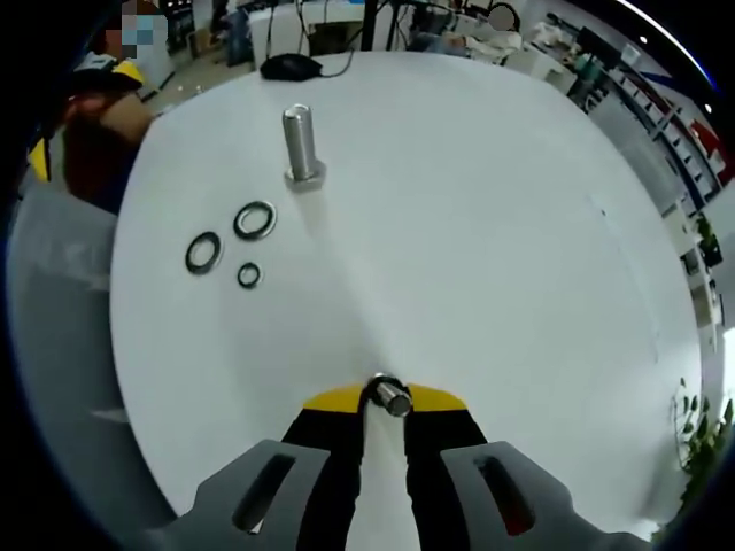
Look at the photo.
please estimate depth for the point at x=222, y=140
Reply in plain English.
Close to 19.8 centimeters.

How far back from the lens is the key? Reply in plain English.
I don't see any key in this image.

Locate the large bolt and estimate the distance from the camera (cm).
x=300, y=142, 14.0 centimeters

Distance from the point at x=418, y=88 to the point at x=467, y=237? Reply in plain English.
Estimated: 25.9 centimeters.

